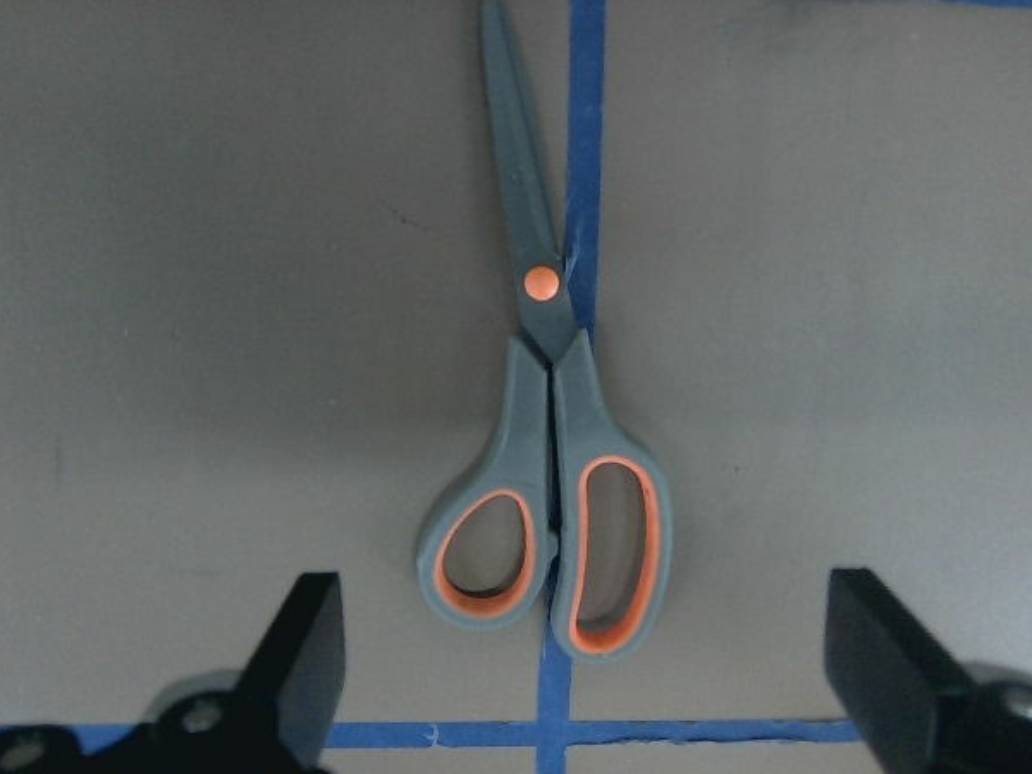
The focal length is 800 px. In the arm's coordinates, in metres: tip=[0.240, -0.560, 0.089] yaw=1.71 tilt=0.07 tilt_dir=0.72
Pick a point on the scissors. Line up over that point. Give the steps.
Scissors: at (556, 434)
Where the gripper would land: (548, 512)
Gap right in the image ≈ 0.002 m
Gap up in the image ≈ 0.023 m
Image right, in the arm's axes = (cos(yaw), sin(yaw)) = (cos(1.71), sin(1.71)) = (-0.139, 0.990)
Image up, in the arm's axes = (-sin(yaw), cos(yaw)) = (-0.990, -0.139)
Move = gap right × image right + gap up × image up = 0.002 × (-0.139, 0.990) + 0.023 × (-0.990, -0.139) = (-0.023, -0.001) m
New position = tip + move = (0.240, -0.560) + (-0.023, -0.001) = (0.217, -0.561) m
Distance to move = √((-0.023)² + (-0.001)²) = 0.023 m
Already lined up (within 0.02 m)? 0.023 ≥ 0.02, so no
